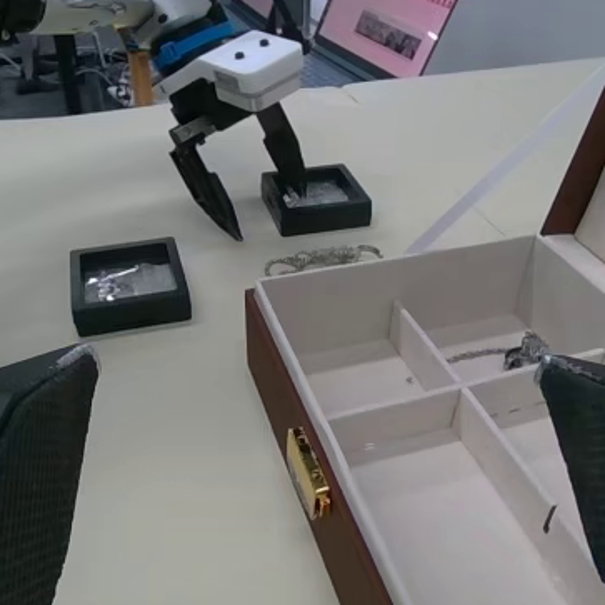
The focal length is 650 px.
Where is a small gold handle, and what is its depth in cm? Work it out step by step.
Location: (314, 492)
Edge pixels: (289, 431), (323, 516)
Size in pixels = √((323 - 289)² + (516 - 431)²) = 92 px
True size ≈ 3.6 cm
Depth = focal length × true size / size in pixels = 650 × 3.6 / 92 = 25.4 cm
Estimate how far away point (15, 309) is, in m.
0.41
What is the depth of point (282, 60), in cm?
38.4
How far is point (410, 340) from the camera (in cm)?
34.2
